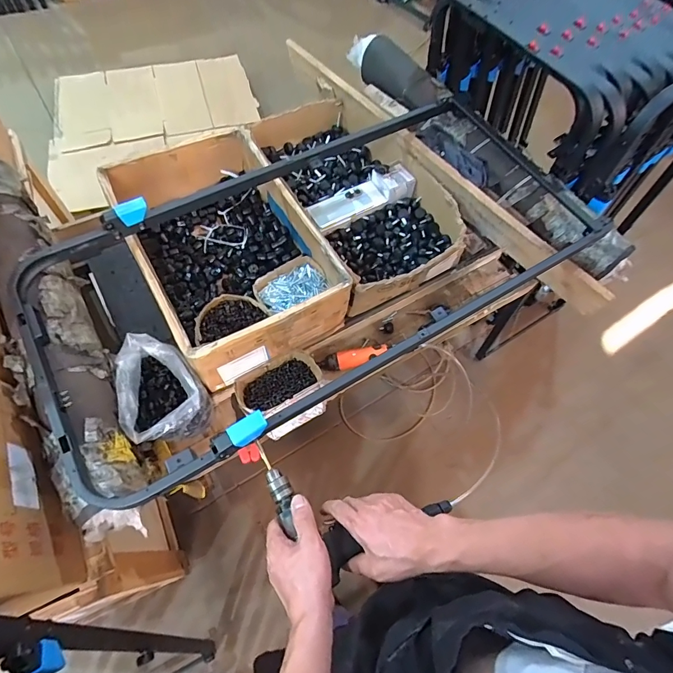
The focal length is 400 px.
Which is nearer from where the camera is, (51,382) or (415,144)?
(51,382)

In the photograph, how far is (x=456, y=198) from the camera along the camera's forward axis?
3.214 ft

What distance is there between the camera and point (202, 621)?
47.86 inches

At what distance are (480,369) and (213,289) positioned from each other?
3.622ft

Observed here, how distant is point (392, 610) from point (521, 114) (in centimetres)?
169.1

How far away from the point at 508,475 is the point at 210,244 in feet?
4.776

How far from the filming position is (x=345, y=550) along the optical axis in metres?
0.542

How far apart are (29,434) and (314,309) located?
0.526 metres

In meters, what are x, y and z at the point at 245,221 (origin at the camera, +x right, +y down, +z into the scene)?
(-0.225, -0.286, 1.004)

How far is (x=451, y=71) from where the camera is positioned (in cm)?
116.1

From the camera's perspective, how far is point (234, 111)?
216.1cm

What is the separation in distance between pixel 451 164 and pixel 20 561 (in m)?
1.112

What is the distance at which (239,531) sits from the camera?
4.325ft

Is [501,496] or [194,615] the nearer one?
[194,615]

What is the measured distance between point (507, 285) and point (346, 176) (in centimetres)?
52.6

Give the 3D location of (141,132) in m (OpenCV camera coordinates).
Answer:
(-0.980, -1.022, 2.026)

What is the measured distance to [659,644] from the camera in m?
0.261

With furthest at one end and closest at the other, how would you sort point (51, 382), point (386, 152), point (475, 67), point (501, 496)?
point (501, 496) > point (475, 67) > point (386, 152) > point (51, 382)

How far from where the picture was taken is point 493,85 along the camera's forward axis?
130.6 centimetres

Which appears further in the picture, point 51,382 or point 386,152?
point 386,152

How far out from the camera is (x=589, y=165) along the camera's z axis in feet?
3.106

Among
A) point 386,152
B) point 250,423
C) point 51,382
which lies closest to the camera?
point 250,423

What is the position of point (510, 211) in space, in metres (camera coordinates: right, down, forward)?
(0.409, -0.294, 0.949)
